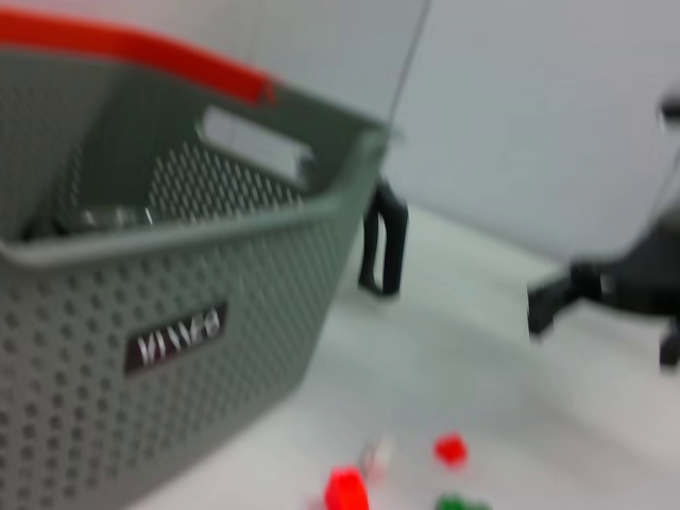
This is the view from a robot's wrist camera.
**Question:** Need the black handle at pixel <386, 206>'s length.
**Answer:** 3.9 inches

